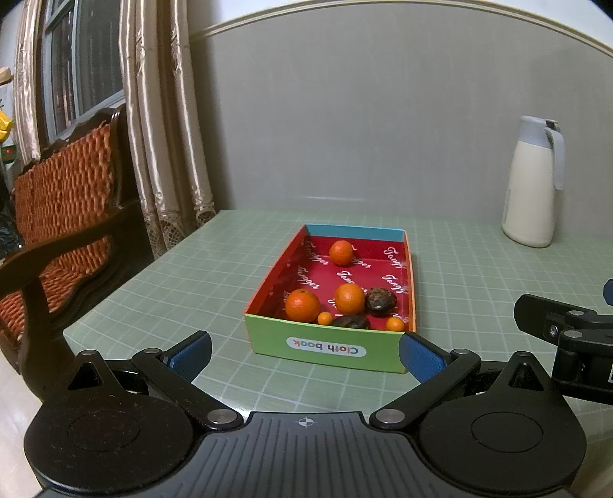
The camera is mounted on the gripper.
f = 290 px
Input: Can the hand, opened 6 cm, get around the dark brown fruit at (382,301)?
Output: Yes.
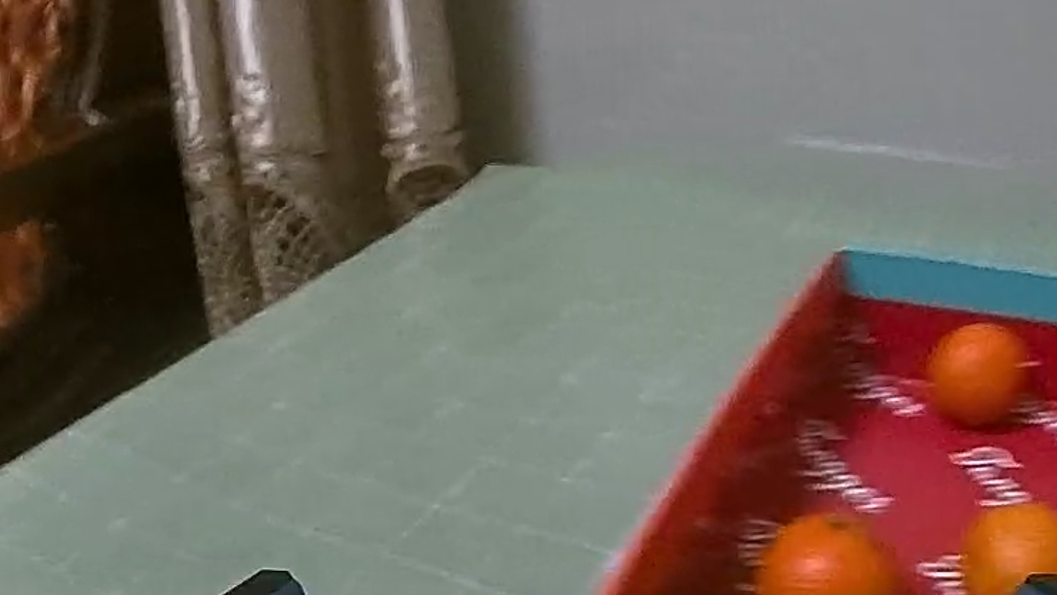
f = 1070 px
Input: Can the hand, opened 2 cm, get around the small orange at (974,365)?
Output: No.
